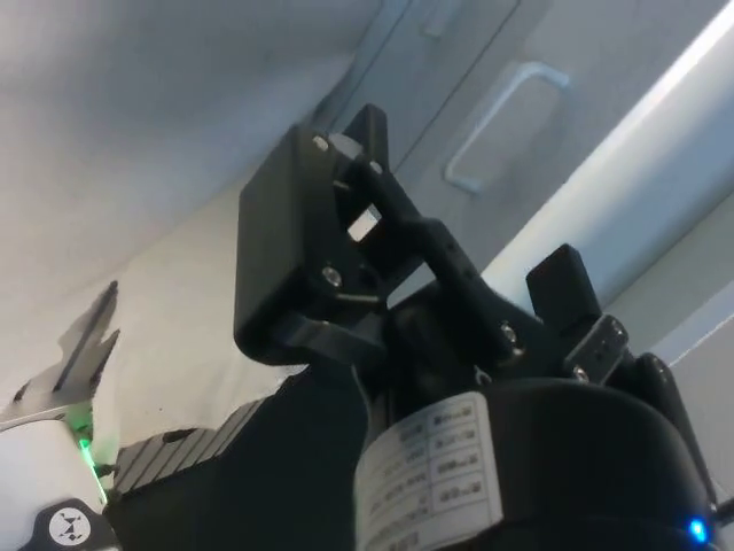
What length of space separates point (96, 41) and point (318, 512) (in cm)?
92.6

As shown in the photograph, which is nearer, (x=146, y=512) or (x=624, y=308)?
(x=624, y=308)

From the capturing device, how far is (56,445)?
69.7 centimetres

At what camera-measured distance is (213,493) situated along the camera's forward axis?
3.815ft

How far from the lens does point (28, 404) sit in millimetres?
685

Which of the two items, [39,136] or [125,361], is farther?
[125,361]

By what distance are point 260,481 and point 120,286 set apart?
662 mm

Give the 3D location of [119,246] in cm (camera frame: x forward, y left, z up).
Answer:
(56.6, 20.1, 3.4)

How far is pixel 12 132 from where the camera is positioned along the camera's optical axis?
0.43 metres

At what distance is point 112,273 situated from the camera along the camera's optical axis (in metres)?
0.59

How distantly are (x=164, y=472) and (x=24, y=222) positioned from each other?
701 mm

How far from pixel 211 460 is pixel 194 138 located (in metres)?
0.79

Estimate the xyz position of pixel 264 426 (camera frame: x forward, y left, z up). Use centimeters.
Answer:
(121.3, 18.2, -24.1)

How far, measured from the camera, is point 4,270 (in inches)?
20.39

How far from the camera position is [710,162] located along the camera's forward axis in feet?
1.42

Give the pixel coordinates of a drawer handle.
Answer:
[490,114]

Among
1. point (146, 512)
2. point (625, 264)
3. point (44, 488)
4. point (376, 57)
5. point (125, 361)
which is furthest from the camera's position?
point (146, 512)

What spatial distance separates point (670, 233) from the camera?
1.510 feet
